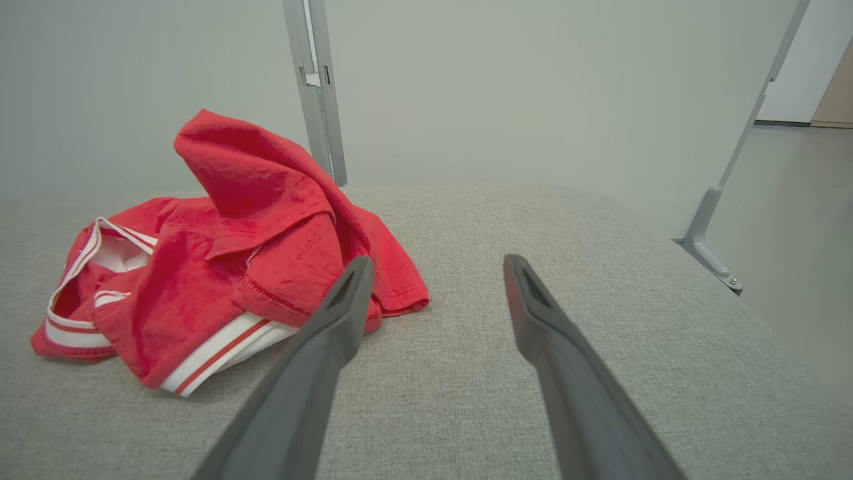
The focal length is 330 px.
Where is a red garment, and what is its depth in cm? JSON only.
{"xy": [200, 277], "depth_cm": 20.9}
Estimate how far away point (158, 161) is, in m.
0.671
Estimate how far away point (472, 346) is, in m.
0.230
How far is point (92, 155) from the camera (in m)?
0.652
